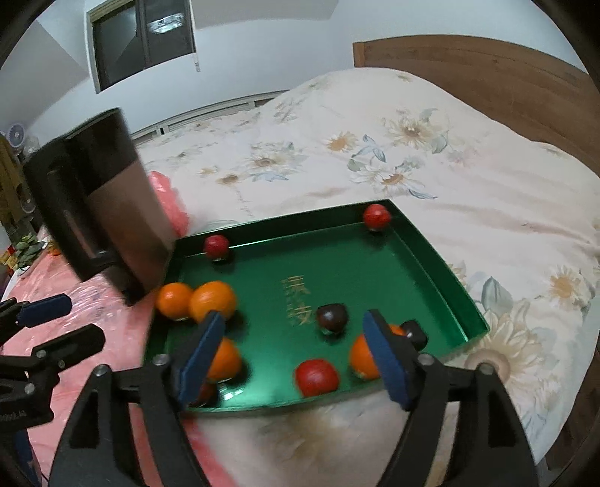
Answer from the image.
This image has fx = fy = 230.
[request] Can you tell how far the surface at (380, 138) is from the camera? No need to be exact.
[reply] Approximately 48 centimetres.
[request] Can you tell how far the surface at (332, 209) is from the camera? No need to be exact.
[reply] Approximately 30 centimetres.
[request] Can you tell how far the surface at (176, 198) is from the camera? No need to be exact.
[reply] Approximately 43 centimetres.
